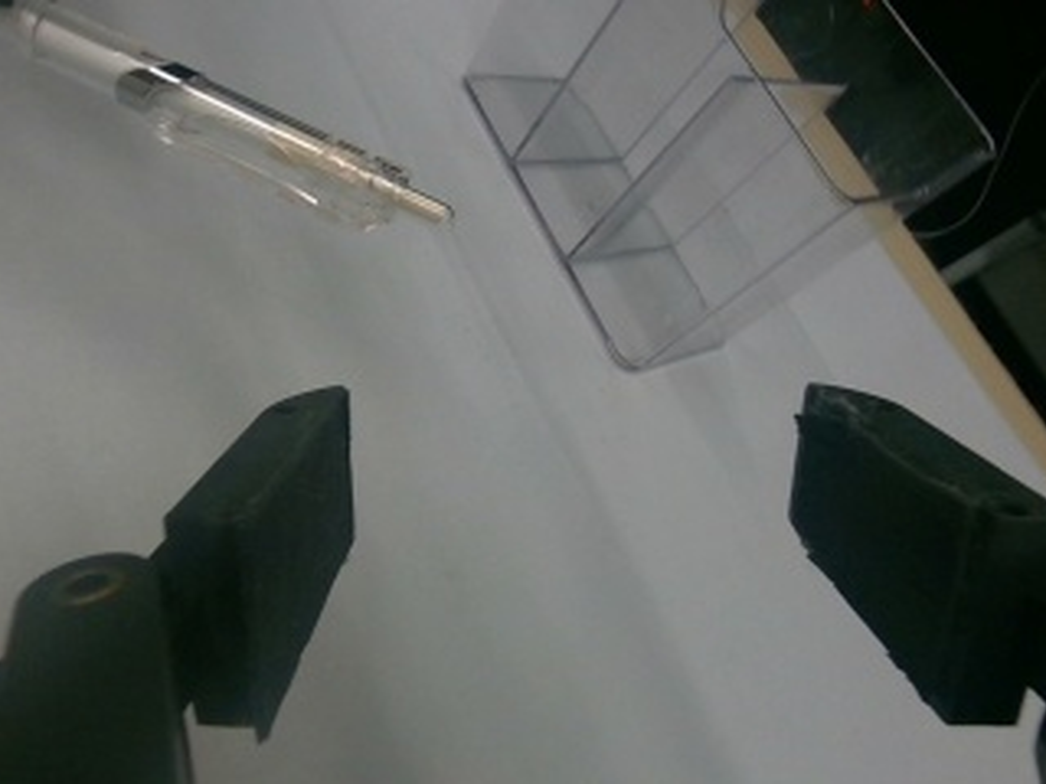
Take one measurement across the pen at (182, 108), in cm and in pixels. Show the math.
Real span ≈ 1.5 cm
Opposite edges: (167, 143), (200, 72)
Span in pixels = √((200 - 167)² + (143 - 72)²) = 78 px
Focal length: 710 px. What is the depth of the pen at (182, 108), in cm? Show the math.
Distance = focal length · real span / span in pixels = 710 · 1.5 / 78 = 13.7 cm
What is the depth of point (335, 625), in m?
0.151
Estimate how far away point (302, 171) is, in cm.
13.4
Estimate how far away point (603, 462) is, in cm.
20.5
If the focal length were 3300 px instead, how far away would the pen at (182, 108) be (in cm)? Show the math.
Distance = focal length · real span / span in pixels = 3300 · 1.5 / 78 = 63.5 cm
